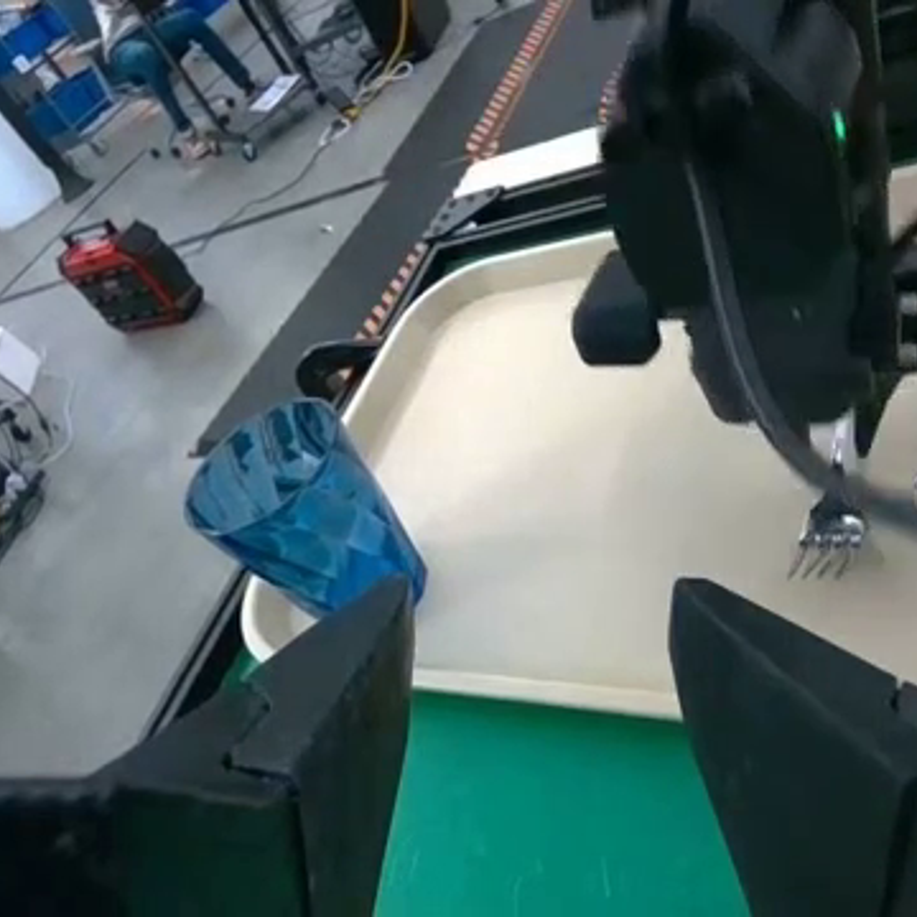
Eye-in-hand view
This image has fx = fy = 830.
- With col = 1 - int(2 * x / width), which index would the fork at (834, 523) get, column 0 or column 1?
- Column 0
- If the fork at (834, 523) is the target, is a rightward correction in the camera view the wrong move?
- No
